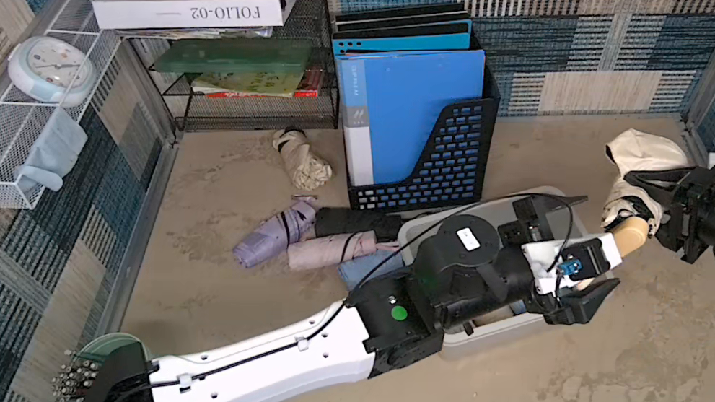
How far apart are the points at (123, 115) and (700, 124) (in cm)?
124.7
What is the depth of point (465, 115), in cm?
90.3
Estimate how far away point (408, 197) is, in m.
1.052
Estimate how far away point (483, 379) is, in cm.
87.8
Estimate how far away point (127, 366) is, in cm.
43.3
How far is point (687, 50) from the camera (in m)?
1.141
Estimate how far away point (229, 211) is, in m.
1.091
